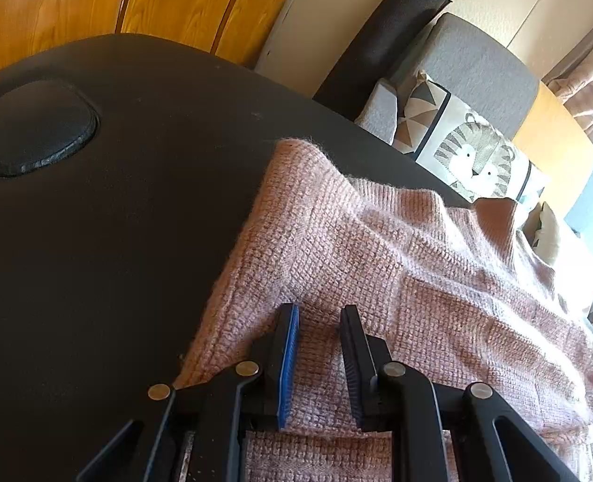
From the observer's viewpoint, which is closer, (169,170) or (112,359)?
(112,359)

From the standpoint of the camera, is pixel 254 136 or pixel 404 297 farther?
pixel 254 136

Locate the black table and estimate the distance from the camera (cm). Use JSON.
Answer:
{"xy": [85, 256], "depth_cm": 10.0}

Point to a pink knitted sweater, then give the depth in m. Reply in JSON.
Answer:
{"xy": [414, 284], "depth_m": 0.149}

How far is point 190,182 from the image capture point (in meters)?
0.153

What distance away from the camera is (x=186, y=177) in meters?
0.154

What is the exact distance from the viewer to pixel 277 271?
12.7 centimetres

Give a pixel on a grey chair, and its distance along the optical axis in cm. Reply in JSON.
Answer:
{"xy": [484, 63], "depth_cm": 57.3}

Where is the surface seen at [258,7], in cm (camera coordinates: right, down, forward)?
(-13.3, -72.7, 68.3)

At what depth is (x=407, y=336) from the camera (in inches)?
4.97

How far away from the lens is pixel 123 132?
0.157m

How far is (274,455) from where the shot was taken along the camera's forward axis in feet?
0.279

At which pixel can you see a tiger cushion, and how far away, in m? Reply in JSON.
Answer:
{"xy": [475, 157], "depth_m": 0.600}

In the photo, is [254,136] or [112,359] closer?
[112,359]

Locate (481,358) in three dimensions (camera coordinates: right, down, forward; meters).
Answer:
(0.102, 0.066, 0.128)

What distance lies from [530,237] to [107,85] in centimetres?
104.9

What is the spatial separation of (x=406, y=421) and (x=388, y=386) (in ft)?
0.055

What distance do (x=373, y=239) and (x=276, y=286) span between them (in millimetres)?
64

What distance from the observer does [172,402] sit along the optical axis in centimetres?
6.6

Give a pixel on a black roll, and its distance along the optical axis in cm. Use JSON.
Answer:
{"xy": [385, 30], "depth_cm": 64.1}

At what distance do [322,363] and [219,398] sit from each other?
53mm

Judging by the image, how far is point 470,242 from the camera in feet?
0.723
